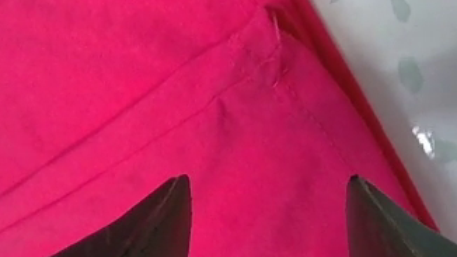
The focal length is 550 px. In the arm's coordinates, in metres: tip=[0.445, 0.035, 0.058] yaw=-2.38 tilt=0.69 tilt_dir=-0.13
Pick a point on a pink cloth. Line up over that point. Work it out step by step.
Pink cloth: pixel (59, 24)
Spot straight below the gripper: (324, 139)
Error right in the image ≈ -0.110 m
Error up in the image ≈ 0.030 m
Image right, in the arm's axes = (cos(yaw), sin(yaw)) = (cos(-2.38), sin(-2.38)) = (-0.724, -0.690)
Image up, in the arm's axes = (-sin(yaw), cos(yaw)) = (0.690, -0.724)
Move = error right × image right + error up × image up = -0.110 × (-0.724, -0.690) + 0.030 × (0.690, -0.724) = (0.100, 0.054) m
New position = tip + move = (0.445, 0.035) + (0.100, 0.054) = (0.545, 0.089) m
Length of the move = √(0.100² + 0.054²) = 0.114 m
Lined up before moving (within 0.02 m)? 0.114 ≥ 0.02, so no
